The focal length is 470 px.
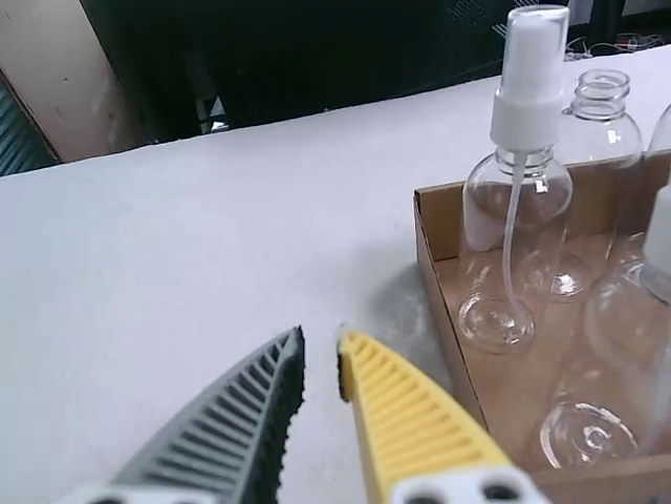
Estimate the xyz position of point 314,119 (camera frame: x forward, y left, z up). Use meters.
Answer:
(0.556, 0.028, 0.157)

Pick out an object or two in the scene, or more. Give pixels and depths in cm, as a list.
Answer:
- topped bottle (517,179): 21.6 cm

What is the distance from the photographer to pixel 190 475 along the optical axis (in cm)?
8.2

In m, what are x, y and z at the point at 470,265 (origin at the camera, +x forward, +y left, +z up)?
(0.266, -0.074, -0.007)

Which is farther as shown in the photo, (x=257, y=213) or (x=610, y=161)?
(x=257, y=213)

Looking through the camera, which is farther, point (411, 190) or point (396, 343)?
point (411, 190)

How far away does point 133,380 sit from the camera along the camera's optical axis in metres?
0.318

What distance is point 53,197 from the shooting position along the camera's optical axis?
508 mm

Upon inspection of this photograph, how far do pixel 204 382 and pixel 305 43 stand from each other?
518mm

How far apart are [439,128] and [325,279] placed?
0.775ft

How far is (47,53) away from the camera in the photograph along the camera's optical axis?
171.8cm

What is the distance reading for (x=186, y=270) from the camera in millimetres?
392

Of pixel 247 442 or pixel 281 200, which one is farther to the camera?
pixel 281 200

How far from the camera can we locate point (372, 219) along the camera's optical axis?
0.405 metres

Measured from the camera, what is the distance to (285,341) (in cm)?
12.7

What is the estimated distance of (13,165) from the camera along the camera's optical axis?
60.51 inches

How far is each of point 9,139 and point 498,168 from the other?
177.3 centimetres

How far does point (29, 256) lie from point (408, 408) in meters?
0.452
